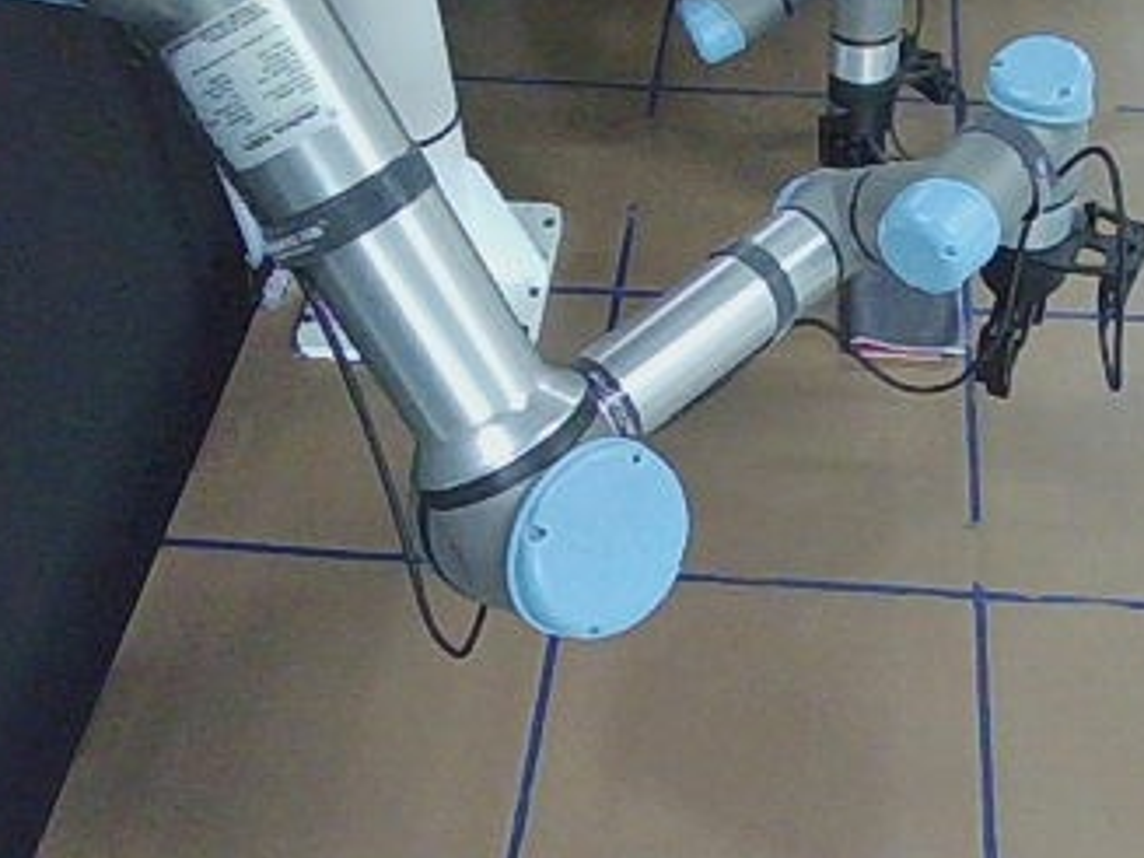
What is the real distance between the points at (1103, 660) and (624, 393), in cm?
54.9
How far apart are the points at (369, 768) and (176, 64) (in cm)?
65.5
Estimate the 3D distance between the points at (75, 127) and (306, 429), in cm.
34.1
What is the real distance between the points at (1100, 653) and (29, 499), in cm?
99.8
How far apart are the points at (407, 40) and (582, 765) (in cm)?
67.9
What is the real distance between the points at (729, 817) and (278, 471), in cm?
60.6
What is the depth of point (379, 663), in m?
1.193
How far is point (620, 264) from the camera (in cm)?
151.2
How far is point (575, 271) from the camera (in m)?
1.510
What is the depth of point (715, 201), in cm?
158.3
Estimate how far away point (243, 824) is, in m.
1.099
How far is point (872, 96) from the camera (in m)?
1.391
